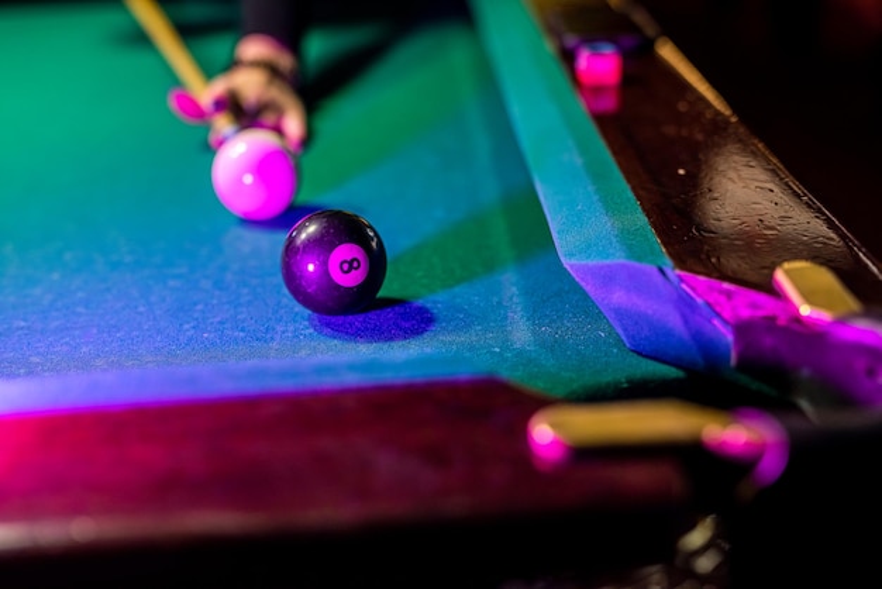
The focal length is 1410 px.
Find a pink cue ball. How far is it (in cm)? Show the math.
Pixel: (254, 175)
Edge pixels: (244, 130), (265, 219)
Apparent span = √((265 - 244)² + (219 - 130)²) = 91 px
True span ≈ 5.7 cm
Depth = focal length × true span / apparent span = 1410 × 5.7 / 91 = 88.3 cm
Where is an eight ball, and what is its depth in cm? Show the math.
Pixel: (333, 262)
Edge pixels: (300, 220), (367, 305)
Apparent span = √((367 - 300)² + (305 - 220)²) = 108 px
True span ≈ 5.7 cm
Depth = focal length × true span / apparent span = 1410 × 5.7 / 108 = 74.4 cm
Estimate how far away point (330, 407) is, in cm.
61.2
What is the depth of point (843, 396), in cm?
61.7
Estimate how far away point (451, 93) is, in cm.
112.9
